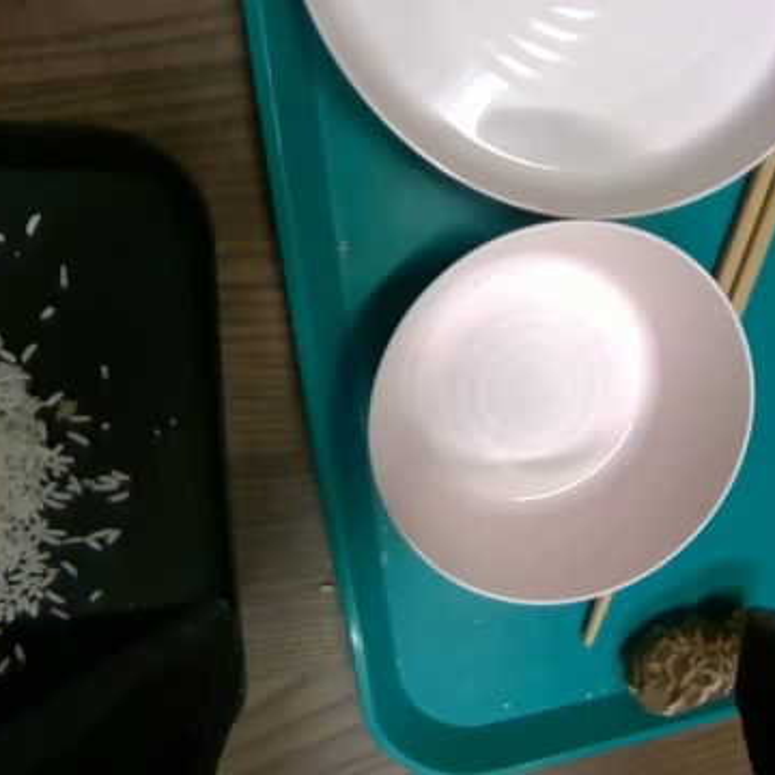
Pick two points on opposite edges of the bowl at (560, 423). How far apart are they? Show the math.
Actual size ~ 11.9 cm
Edges: (420, 553), (703, 270)
Apparent size = sqrt((703 - 420)**2 + (553 - 270)**2) = 400 px
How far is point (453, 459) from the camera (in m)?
0.241
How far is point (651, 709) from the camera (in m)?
0.278
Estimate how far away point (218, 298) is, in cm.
22.1
